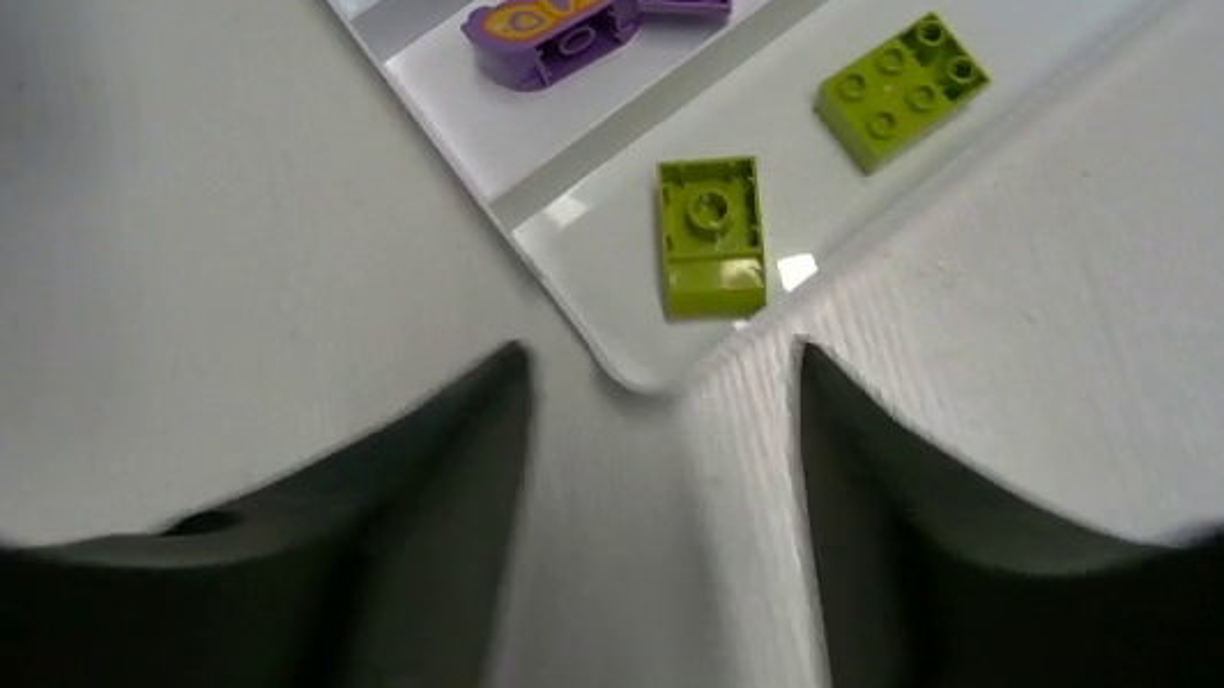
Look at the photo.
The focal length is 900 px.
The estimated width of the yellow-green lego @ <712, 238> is 3.2 cm.
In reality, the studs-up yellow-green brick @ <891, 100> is 3.2 cm wide.
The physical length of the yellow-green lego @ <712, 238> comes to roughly 5.0 cm.
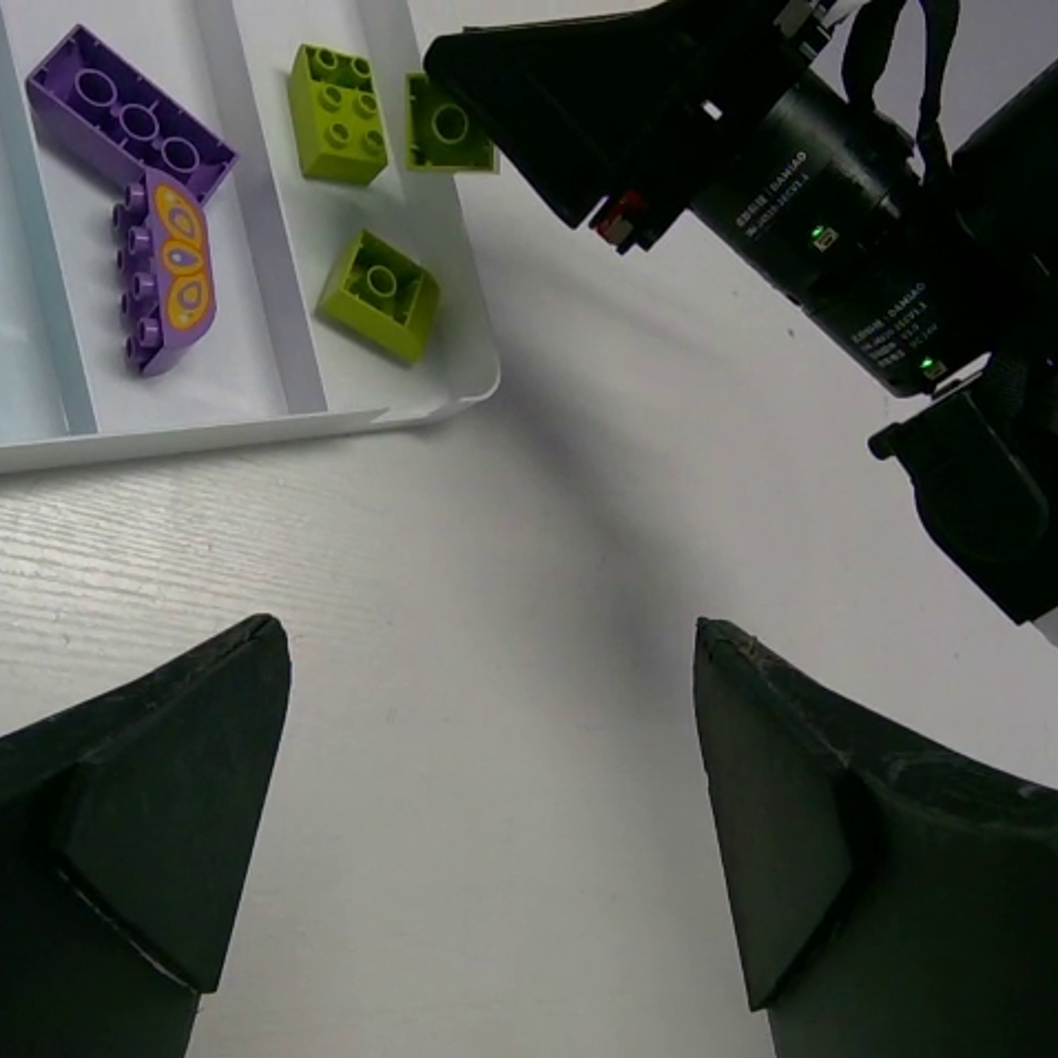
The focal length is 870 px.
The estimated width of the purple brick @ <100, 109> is 3.7 cm.
